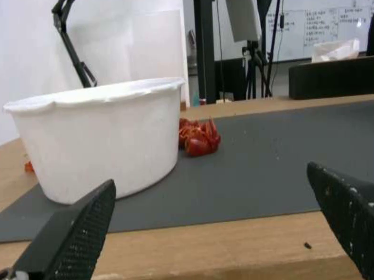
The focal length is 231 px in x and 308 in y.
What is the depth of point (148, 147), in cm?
26.5
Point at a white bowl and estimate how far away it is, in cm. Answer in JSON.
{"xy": [101, 138], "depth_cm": 23.3}
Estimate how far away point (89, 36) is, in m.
0.743
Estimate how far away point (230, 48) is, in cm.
259.6
